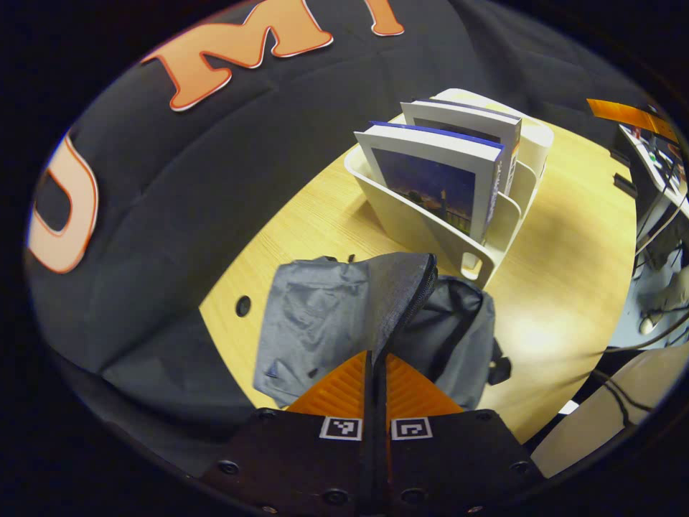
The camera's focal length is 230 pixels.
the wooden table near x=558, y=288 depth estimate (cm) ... 25.5
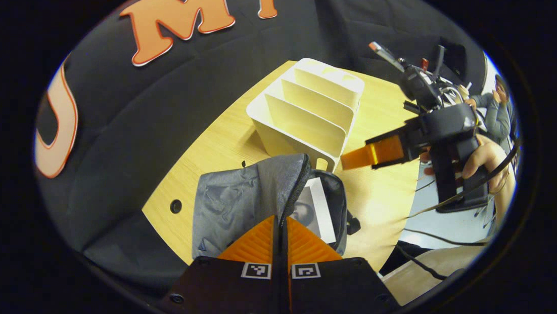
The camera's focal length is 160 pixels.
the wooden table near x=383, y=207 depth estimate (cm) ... 35.5
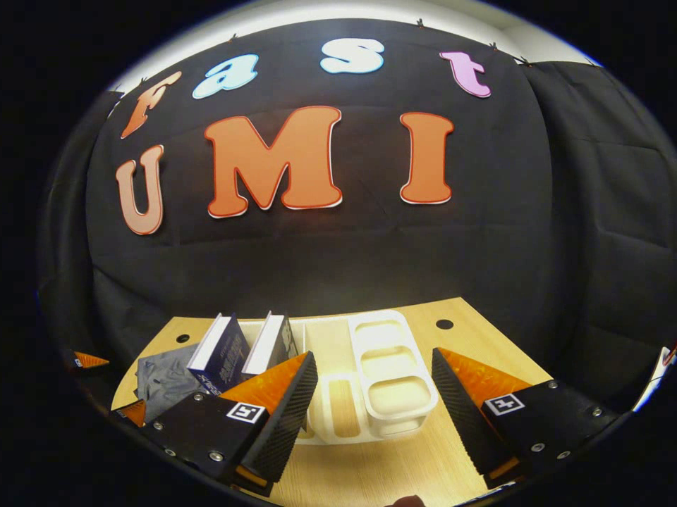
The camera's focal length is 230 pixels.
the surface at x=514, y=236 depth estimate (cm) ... 60.0
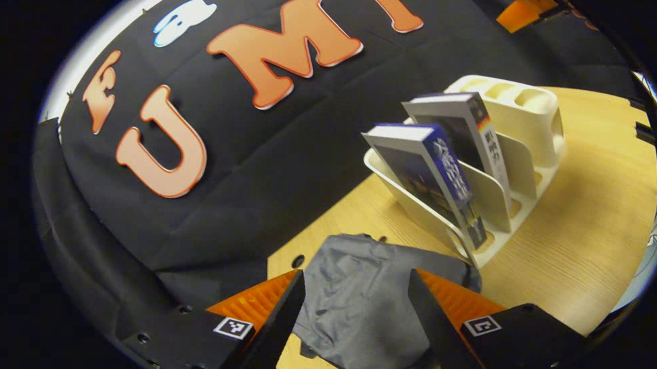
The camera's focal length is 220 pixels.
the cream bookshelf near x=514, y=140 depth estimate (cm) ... 22.8
